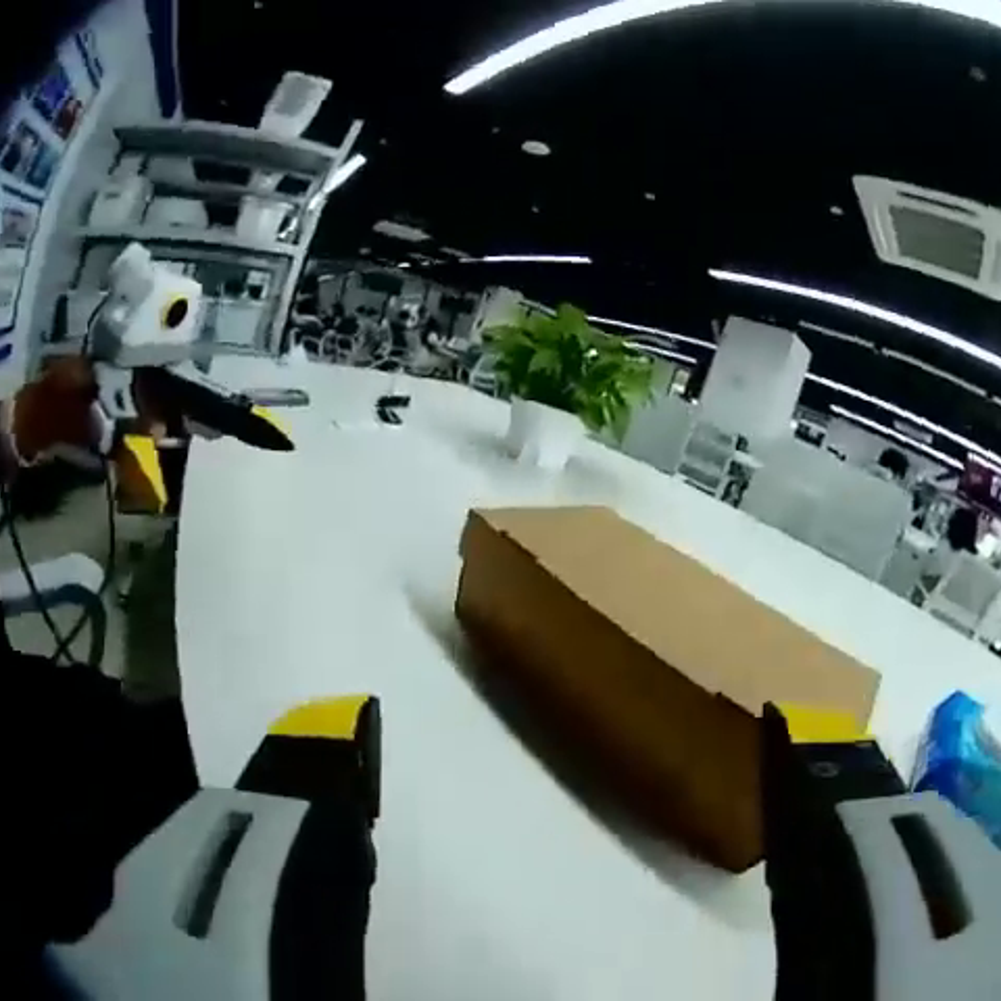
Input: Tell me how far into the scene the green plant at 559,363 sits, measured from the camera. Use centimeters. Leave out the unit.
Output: 78.5
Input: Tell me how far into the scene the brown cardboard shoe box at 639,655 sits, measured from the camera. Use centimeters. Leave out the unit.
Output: 21.8
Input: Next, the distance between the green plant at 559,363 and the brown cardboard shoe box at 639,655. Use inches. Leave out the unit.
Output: 26.2
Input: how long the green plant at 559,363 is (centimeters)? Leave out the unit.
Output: 34.6
